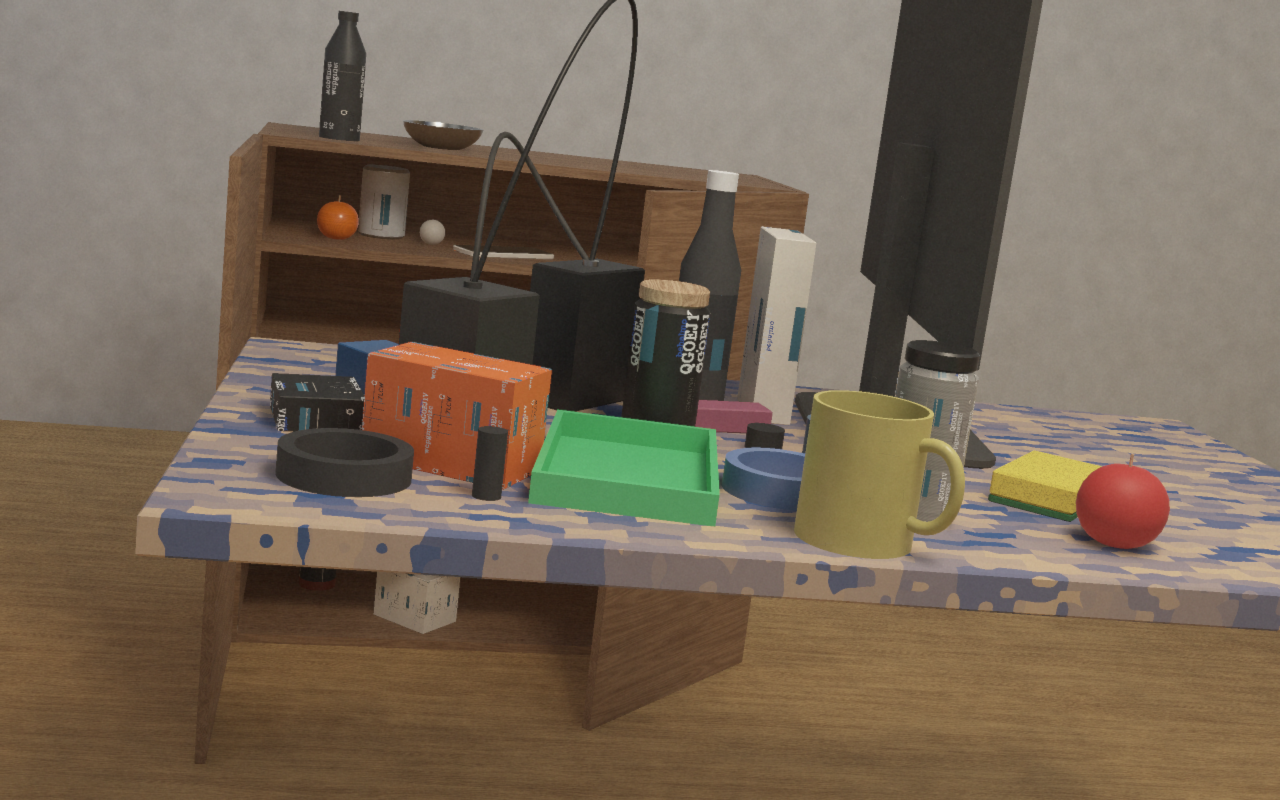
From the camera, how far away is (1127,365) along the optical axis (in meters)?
3.840

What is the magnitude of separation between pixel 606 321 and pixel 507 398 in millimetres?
314

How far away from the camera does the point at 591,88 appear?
341.1cm

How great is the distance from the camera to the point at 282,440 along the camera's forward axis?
1083 millimetres

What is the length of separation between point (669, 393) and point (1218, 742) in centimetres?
151.2

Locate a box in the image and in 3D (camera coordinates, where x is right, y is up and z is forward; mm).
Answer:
[316, 402], at (-263, -2, 1200)

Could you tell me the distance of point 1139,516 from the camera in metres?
1.123

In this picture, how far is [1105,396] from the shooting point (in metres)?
3.849

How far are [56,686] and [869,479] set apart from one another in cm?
147.0

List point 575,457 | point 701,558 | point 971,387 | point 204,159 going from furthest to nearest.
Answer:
point 204,159 → point 575,457 → point 971,387 → point 701,558

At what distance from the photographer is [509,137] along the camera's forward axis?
1379 mm

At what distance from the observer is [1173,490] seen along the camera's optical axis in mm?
1366

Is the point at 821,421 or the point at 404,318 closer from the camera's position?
the point at 821,421

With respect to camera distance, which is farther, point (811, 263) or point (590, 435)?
point (811, 263)

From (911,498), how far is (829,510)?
60mm

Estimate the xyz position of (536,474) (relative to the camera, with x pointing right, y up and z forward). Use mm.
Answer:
(-76, -54, 1081)

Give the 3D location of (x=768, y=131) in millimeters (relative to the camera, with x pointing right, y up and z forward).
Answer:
(305, 638, 3514)

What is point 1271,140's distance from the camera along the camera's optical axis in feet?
12.354
